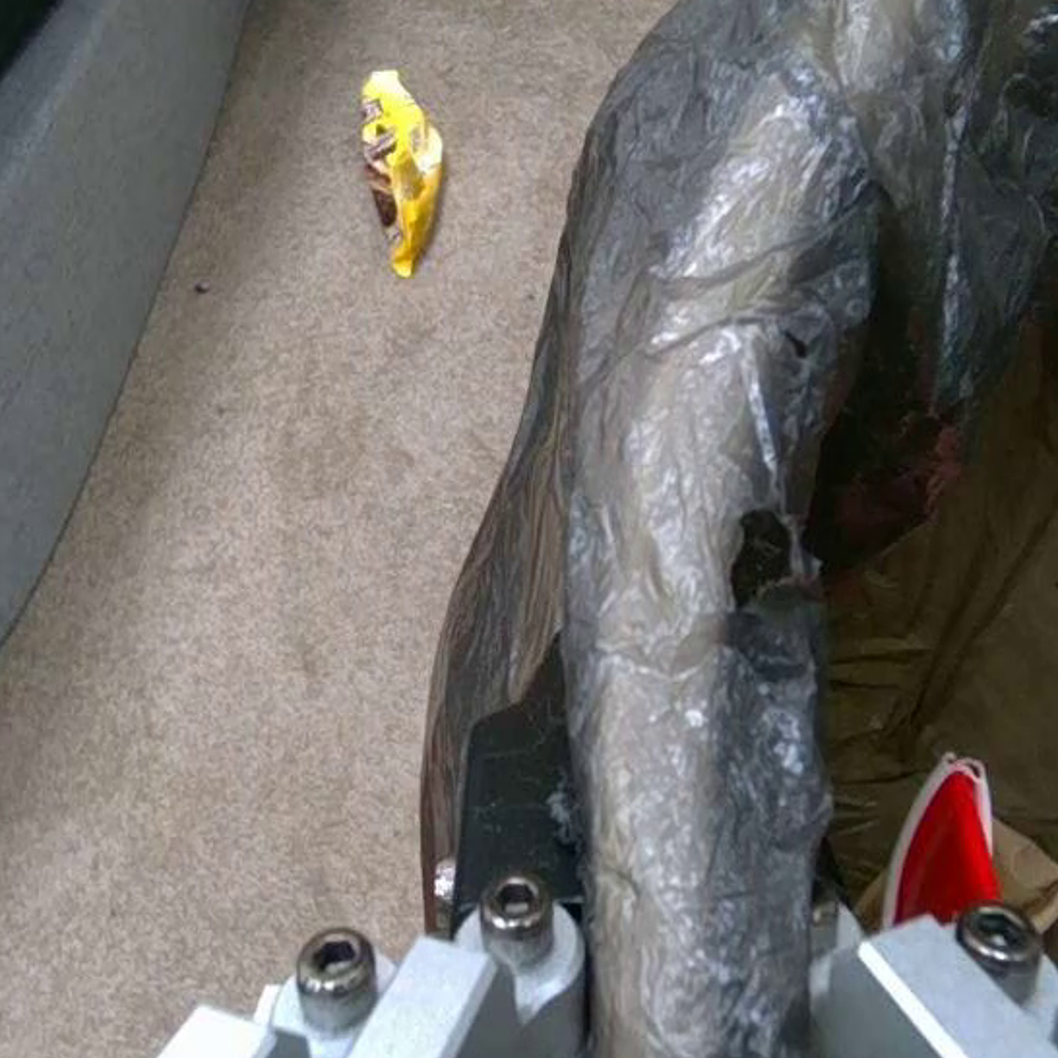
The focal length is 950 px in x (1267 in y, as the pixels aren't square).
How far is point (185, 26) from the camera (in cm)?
84.3
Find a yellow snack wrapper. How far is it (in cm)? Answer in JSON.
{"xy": [400, 136], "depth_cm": 86.1}
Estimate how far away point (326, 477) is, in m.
0.696
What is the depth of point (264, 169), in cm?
88.7
